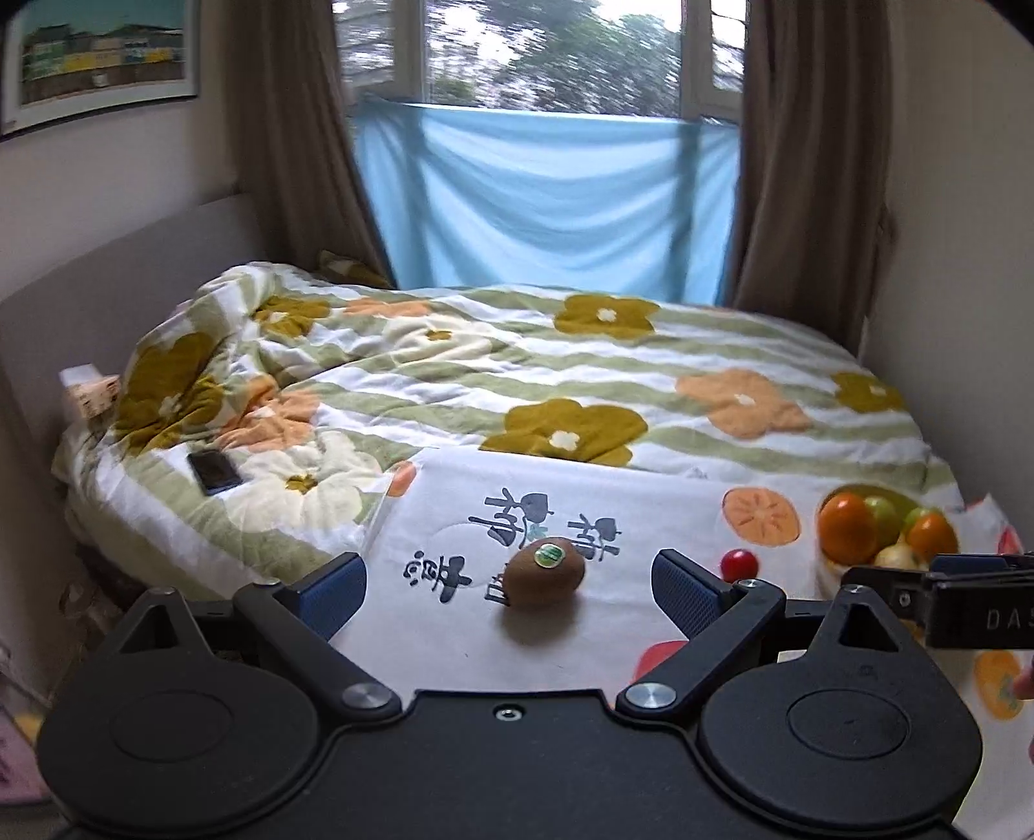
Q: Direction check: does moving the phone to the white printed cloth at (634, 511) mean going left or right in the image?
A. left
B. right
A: B. right
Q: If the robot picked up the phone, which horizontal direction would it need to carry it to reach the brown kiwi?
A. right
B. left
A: A. right
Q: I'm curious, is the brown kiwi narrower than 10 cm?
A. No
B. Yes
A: B. Yes
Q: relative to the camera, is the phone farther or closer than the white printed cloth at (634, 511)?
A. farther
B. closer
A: A. farther
